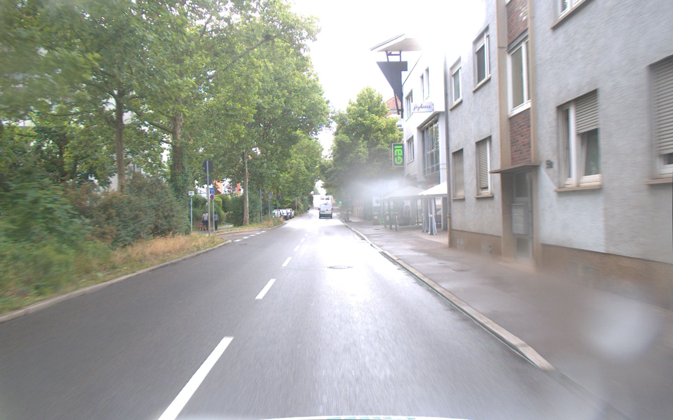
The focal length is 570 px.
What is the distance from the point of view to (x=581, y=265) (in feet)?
34.2

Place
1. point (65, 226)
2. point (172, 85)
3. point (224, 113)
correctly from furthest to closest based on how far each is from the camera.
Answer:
point (224, 113)
point (172, 85)
point (65, 226)

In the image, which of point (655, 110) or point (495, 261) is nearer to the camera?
point (655, 110)

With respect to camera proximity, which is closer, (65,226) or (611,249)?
(611,249)

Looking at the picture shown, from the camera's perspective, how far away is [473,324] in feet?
24.7

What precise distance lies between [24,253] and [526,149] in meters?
10.6

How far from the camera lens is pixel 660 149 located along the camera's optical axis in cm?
793

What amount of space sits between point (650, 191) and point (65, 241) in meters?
11.0

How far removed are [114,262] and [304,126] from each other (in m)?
45.4

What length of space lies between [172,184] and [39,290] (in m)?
11.2

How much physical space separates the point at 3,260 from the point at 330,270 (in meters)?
7.37

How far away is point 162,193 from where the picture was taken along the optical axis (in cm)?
1957

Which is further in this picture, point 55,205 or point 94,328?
point 55,205

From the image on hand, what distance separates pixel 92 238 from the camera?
13.2 m

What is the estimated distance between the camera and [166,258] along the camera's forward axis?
53.5 feet

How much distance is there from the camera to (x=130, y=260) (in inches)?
561

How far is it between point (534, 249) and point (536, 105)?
3.25 meters

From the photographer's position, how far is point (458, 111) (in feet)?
63.8

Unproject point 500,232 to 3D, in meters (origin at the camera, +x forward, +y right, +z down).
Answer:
(15.12, 4.24, 0.65)

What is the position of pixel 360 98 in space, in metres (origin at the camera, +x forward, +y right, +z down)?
(63.01, 2.09, -11.52)

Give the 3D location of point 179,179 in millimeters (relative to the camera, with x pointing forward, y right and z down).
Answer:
(24721, -7092, -1123)

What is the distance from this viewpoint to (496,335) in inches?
273

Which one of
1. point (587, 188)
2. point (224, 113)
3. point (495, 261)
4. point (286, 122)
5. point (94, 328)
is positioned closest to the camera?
point (94, 328)
